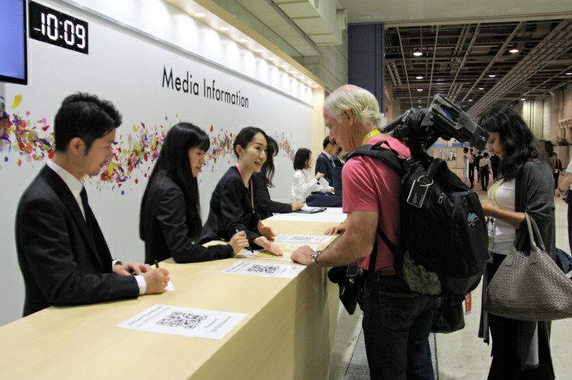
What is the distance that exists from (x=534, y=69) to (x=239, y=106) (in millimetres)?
14123

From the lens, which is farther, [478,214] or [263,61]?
[263,61]

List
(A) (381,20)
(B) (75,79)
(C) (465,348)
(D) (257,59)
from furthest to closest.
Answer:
(A) (381,20), (D) (257,59), (C) (465,348), (B) (75,79)

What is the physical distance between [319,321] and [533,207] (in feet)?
3.79

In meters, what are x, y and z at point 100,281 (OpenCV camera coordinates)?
(-0.57, 0.28, 1.33)

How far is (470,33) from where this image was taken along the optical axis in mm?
10984

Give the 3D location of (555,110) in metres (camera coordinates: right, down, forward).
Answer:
(13.24, -3.91, 21.47)

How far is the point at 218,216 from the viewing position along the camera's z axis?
7.79 ft

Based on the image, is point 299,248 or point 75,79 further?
point 75,79

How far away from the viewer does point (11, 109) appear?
219 centimetres

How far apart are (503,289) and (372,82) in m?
8.17

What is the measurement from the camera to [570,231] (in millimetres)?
3646

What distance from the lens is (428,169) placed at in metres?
1.44

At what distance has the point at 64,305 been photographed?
4.33 feet

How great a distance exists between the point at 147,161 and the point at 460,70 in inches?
577

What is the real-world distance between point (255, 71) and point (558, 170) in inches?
417

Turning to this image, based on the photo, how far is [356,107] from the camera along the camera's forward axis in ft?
5.45

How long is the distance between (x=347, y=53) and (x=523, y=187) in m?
8.40

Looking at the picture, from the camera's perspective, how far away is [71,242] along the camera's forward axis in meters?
1.33

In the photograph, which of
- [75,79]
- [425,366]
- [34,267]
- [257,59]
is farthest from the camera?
[257,59]

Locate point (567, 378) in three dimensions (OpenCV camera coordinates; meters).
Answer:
(1.74, 1.16, 2.69)

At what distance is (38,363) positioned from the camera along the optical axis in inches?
38.1

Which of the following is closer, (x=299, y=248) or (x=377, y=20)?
(x=299, y=248)
